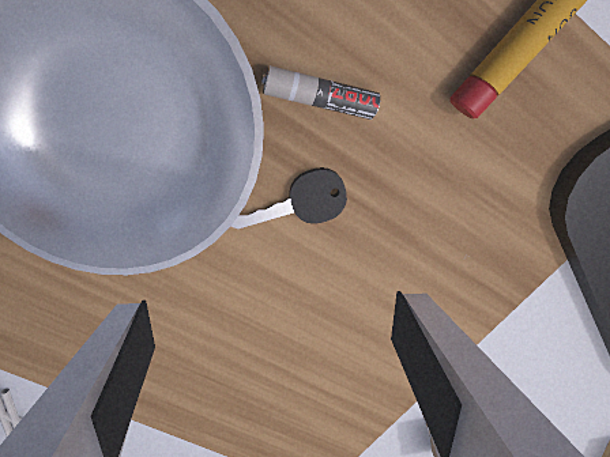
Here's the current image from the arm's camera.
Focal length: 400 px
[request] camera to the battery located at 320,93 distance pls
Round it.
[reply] 6 in.
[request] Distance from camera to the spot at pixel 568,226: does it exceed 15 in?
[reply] No.
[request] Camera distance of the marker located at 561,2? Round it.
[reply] 6 in.
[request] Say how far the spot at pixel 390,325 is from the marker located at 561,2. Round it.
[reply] 6 in.
